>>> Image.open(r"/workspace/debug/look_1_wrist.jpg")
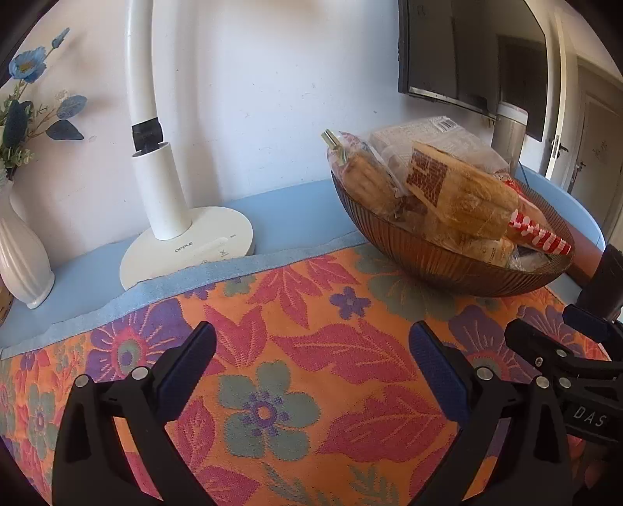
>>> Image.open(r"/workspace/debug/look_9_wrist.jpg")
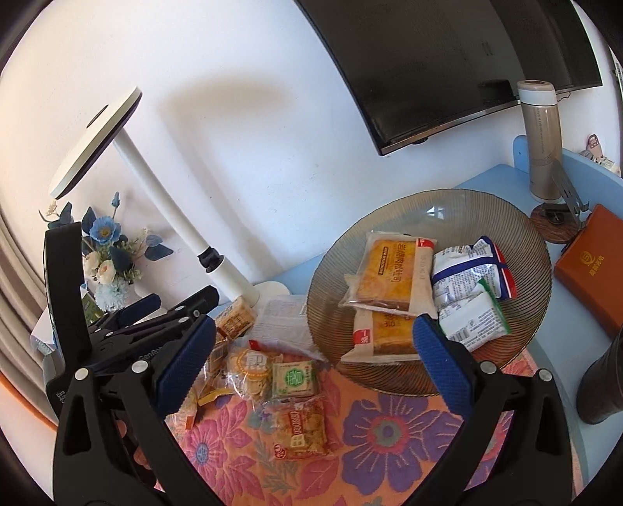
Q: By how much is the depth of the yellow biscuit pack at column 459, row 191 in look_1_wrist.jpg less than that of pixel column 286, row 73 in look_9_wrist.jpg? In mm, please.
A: 188
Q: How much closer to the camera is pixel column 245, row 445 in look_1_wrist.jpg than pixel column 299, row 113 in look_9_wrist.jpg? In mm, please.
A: 232
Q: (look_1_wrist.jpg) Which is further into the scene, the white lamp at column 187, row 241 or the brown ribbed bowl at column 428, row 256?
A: white lamp
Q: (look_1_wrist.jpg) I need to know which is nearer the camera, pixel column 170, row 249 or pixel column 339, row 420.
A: pixel column 339, row 420
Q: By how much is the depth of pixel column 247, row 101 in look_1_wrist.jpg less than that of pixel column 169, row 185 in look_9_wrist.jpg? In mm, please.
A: 103
